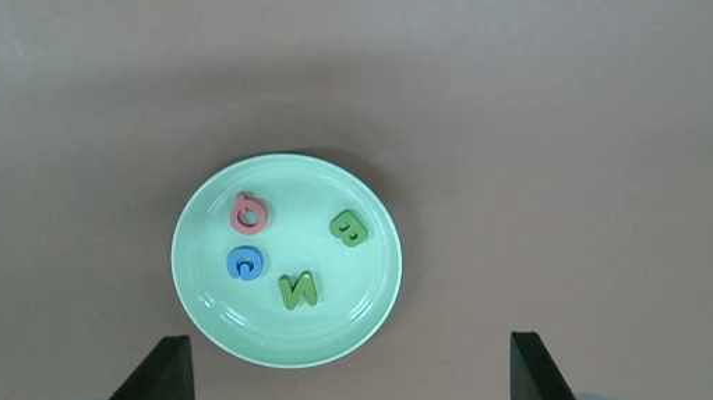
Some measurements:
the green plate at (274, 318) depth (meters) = 0.498
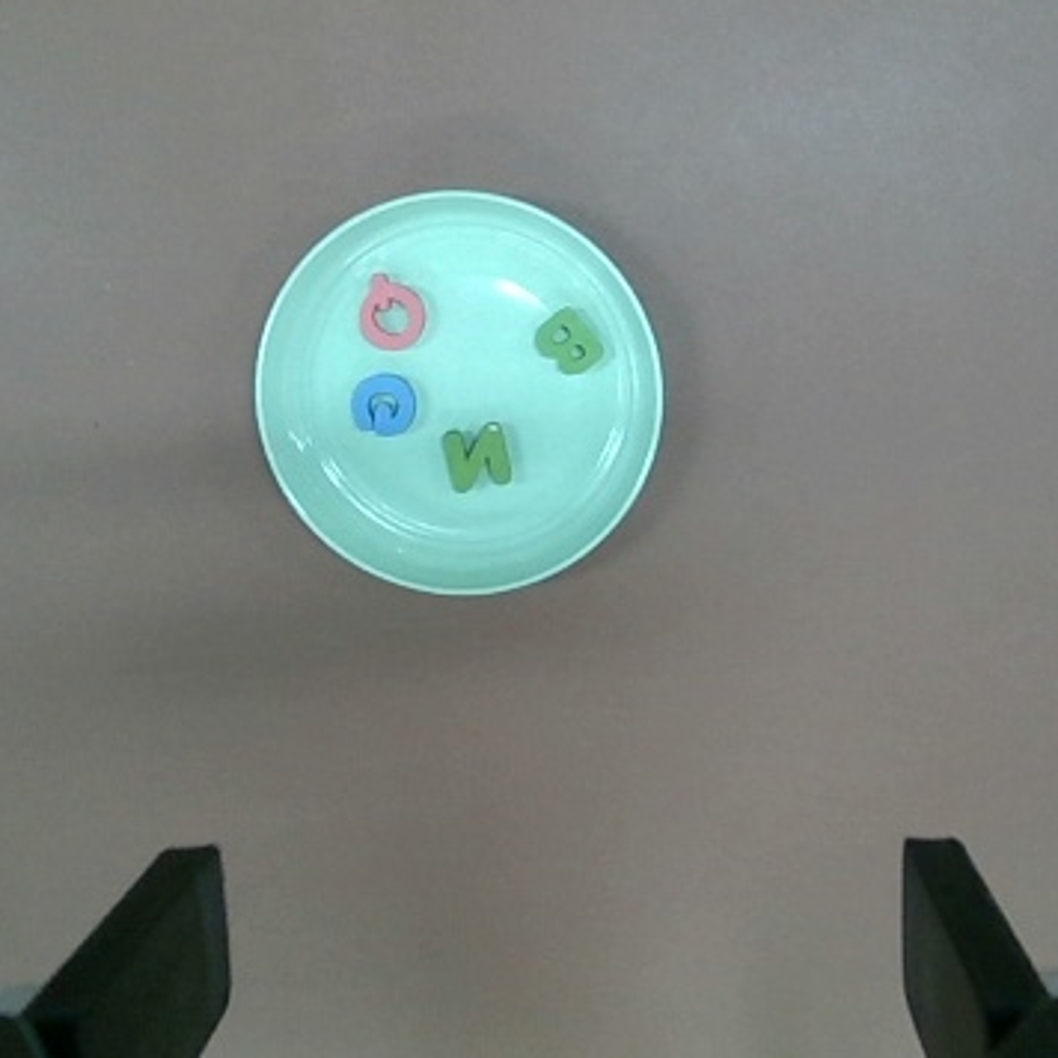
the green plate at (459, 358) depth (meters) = 0.579
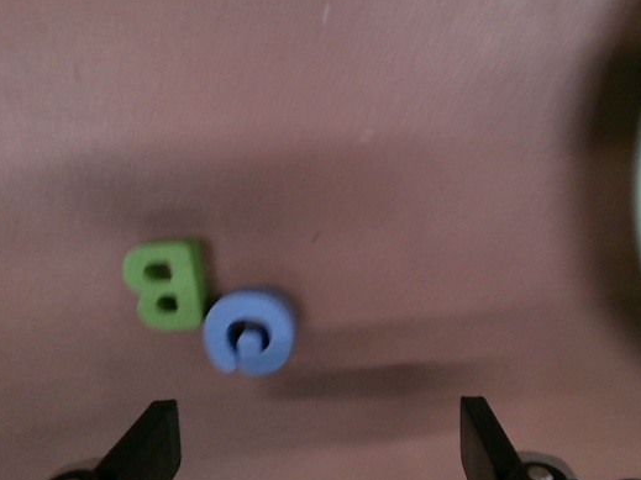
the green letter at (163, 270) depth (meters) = 0.167
